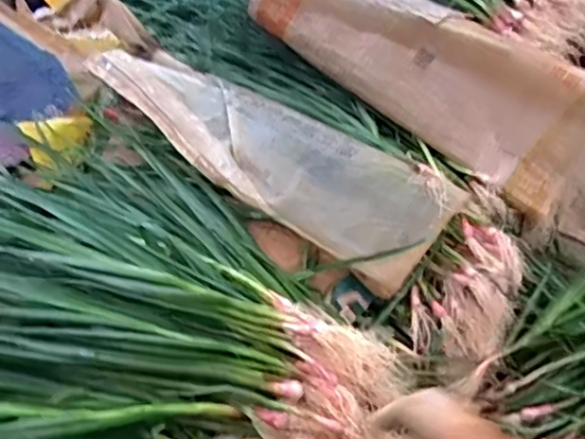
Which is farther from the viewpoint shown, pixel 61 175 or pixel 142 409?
pixel 61 175

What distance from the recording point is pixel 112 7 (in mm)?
1179

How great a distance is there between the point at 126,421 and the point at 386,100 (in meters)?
0.575

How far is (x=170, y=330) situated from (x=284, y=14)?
541 millimetres

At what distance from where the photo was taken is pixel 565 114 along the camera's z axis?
0.809 metres

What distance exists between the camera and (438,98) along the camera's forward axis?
0.846m

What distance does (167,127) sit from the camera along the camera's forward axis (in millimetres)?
771

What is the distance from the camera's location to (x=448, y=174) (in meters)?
0.858

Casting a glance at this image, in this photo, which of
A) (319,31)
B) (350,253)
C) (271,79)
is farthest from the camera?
(271,79)

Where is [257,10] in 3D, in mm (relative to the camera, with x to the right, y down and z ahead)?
(-54, -324, 920)

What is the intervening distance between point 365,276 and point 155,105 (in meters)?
0.369

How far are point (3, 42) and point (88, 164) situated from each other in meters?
0.379

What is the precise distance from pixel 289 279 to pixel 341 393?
16.2cm

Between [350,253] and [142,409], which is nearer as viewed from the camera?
[142,409]

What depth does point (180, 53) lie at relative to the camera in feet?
3.417

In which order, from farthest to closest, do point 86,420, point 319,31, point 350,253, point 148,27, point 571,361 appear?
point 148,27, point 319,31, point 571,361, point 350,253, point 86,420

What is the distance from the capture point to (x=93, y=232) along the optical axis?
2.118ft

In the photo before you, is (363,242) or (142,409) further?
(363,242)

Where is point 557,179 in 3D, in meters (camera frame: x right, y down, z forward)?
(0.382, -0.058, 0.855)

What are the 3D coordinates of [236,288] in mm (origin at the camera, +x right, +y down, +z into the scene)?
(-58, 71, 612)

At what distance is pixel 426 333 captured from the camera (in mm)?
681

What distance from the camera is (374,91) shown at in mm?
877

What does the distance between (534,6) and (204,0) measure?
23.80 inches
